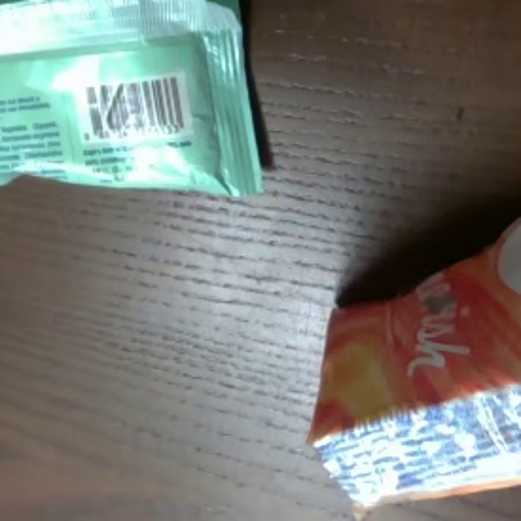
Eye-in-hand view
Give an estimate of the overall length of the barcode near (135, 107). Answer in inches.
1 inch.
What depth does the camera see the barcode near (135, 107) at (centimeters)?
15 centimeters.
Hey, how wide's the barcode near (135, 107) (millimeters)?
14 millimeters.
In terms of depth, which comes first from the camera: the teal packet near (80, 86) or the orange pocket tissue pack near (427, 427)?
The orange pocket tissue pack.
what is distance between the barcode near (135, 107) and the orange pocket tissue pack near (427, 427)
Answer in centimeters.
10 centimeters.
